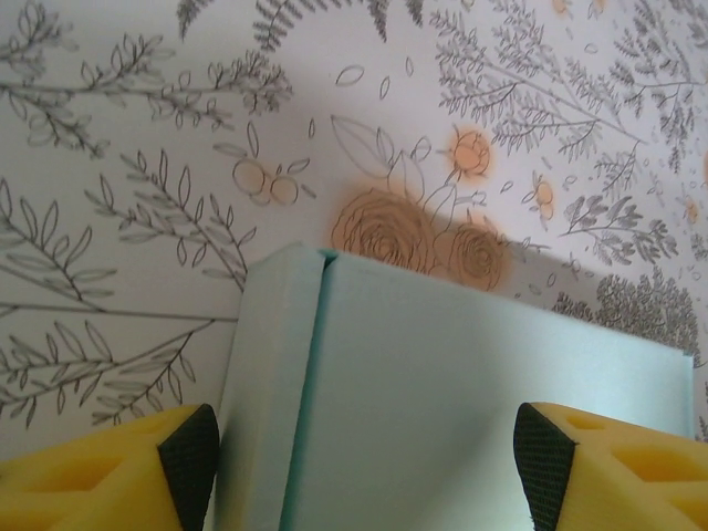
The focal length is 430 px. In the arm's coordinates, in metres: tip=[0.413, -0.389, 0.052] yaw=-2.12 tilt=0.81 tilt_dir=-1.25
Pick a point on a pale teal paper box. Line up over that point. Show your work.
Pale teal paper box: pixel (379, 378)
Spot straight below the gripper: (366, 423)
Offset right in the image ~ 0.000 m
Offset up in the image ~ 0.010 m
Image right, in the arm's axes = (cos(yaw), sin(yaw)) = (cos(-2.12), sin(-2.12)) = (-0.522, -0.853)
Image up, in the arm's axes = (-sin(yaw), cos(yaw)) = (0.853, -0.522)
Move = offset right * image right + offset up * image up = 0.000 * (-0.522, -0.853) + 0.010 * (0.853, -0.522) = (0.009, -0.005) m
Target = tip + move = (0.413, -0.389) + (0.009, -0.005) = (0.422, -0.394) m
Length of the move = sqrt(0.009**2 + (-0.005)**2) = 0.010 m
Lined up to begin with (within 0.02 m)? 0.010 < 0.02, so yes
